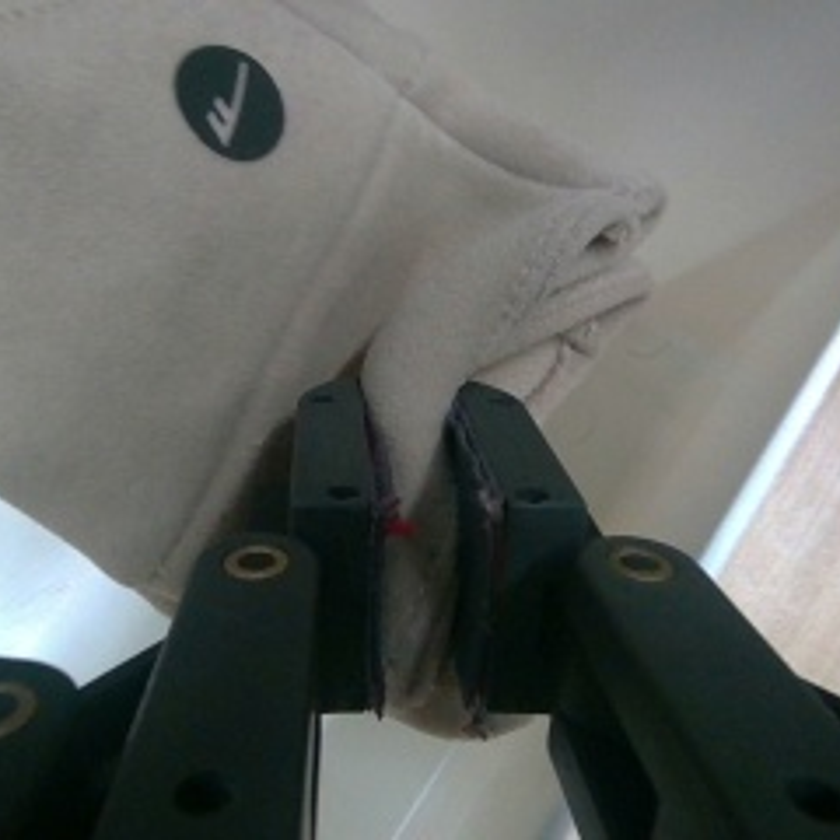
Query: Toward the small dark round logo: must the white bin seen at <810, 113> shift left or right in the frame?
Result: left
Query: The small dark round logo narrower than 0.009 meters? Reply YES or NO.
Result: NO
Query: To reach the white bin seen at <810, 113>, which is stationary, would the small dark round logo move closer to the camera or farther from the camera?
Result: farther
